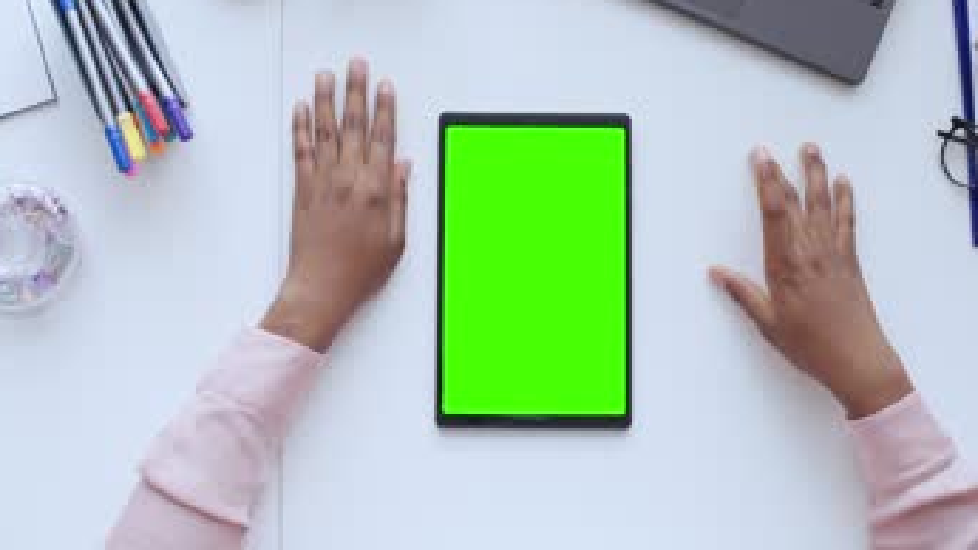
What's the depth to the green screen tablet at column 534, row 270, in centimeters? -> Depth: 146.9 centimeters.
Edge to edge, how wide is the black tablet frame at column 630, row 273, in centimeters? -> Looks like 14.8 centimeters.
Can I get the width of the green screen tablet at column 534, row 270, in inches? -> 5.7 inches
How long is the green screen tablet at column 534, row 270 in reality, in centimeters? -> About 23.4 centimeters.
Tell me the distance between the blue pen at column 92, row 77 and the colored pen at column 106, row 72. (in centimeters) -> About 1.1 centimeters, straight-line.
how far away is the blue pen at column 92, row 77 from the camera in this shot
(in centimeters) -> 144.6 centimeters, roughly.
